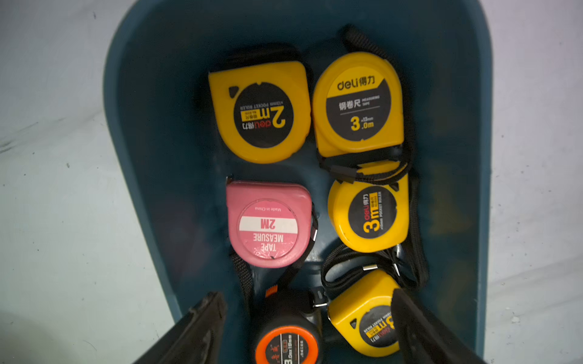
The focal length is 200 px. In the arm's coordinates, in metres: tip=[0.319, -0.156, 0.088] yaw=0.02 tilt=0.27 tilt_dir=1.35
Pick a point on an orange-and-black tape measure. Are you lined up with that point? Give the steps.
Orange-and-black tape measure: at (286, 342)
Going straight down, the gripper lands at: (294, 242)
Offset right in the image ≈ -0.007 m
Offset up in the image ≈ -0.063 m
Image right, in the arm's axes = (cos(yaw), sin(yaw)) = (cos(0.02), sin(0.02)) = (1.000, 0.020)
Image up, in the arm's axes = (-sin(yaw), cos(yaw)) = (-0.020, 1.000)
Move = offset right * image right + offset up * image up = -0.007 * (1.000, 0.020) + (-0.063) * (-0.020, 1.000) = (-0.006, -0.063) m
Target = tip + move = (0.319, -0.156) + (-0.006, -0.063) = (0.313, -0.219) m
Distance to move = sqrt((-0.006)^2 + (-0.063)^2) = 0.063 m
Lined up (within 0.02 m)? 0.063 >= 0.02, so no
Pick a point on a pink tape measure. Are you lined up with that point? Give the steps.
Pink tape measure: at (268, 224)
Going straight down, the gripper lands at: (294, 242)
Offset right in the image ≈ -0.018 m
Offset up in the image ≈ 0.012 m
Image right, in the arm's axes = (cos(yaw), sin(yaw)) = (cos(0.02), sin(0.02)) = (1.000, 0.020)
Image up, in the arm's axes = (-sin(yaw), cos(yaw)) = (-0.020, 1.000)
Move = offset right * image right + offset up * image up = -0.018 * (1.000, 0.020) + 0.012 * (-0.020, 1.000) = (-0.018, 0.012) m
Target = tip + move = (0.319, -0.156) + (-0.018, 0.012) = (0.301, -0.144) m
Distance to move = sqrt((-0.018)^2 + 0.012^2) = 0.022 m
Lined up (within 0.02 m)? 0.022 >= 0.02, so no
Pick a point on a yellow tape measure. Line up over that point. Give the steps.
Yellow tape measure: at (367, 318)
Going straight down, the gripper lands at: (294, 242)
Offset right in the image ≈ 0.052 m
Offset up in the image ≈ -0.054 m
Image right, in the arm's axes = (cos(yaw), sin(yaw)) = (cos(0.02), sin(0.02)) = (1.000, 0.020)
Image up, in the arm's axes = (-sin(yaw), cos(yaw)) = (-0.020, 1.000)
Move = offset right * image right + offset up * image up = 0.052 * (1.000, 0.020) + (-0.054) * (-0.020, 1.000) = (0.053, -0.053) m
Target = tip + move = (0.319, -0.156) + (0.053, -0.053) = (0.372, -0.209) m
Distance to move = sqrt(0.053^2 + (-0.053)^2) = 0.075 m
Already lined up (within 0.02 m)? 0.075 >= 0.02, so no
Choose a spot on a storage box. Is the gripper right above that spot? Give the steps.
Storage box: at (148, 132)
Going straight down, the gripper lands at: (294, 242)
Offset right in the image ≈ -0.072 m
Offset up in the image ≈ 0.071 m
Image right, in the arm's axes = (cos(yaw), sin(yaw)) = (cos(0.02), sin(0.02)) = (1.000, 0.020)
Image up, in the arm's axes = (-sin(yaw), cos(yaw)) = (-0.020, 1.000)
Move = offset right * image right + offset up * image up = -0.072 * (1.000, 0.020) + 0.071 * (-0.020, 1.000) = (-0.073, 0.070) m
Target = tip + move = (0.319, -0.156) + (-0.073, 0.070) = (0.246, -0.086) m
Distance to move = sqrt((-0.073)^2 + 0.070^2) = 0.101 m
Lined up (within 0.02 m)? 0.101 >= 0.02, so no
